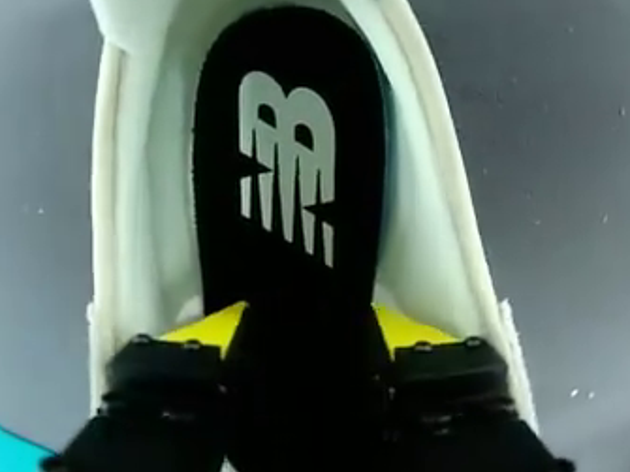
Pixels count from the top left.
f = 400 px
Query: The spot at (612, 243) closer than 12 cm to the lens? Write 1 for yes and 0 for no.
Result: 0
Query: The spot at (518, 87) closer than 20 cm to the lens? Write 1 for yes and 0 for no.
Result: 1
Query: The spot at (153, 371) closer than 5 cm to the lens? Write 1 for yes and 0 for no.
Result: 0
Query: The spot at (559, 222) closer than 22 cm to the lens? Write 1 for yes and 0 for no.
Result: 1
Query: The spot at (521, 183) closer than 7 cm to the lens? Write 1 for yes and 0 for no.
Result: 0
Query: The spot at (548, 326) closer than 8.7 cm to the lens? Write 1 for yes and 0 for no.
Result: 0
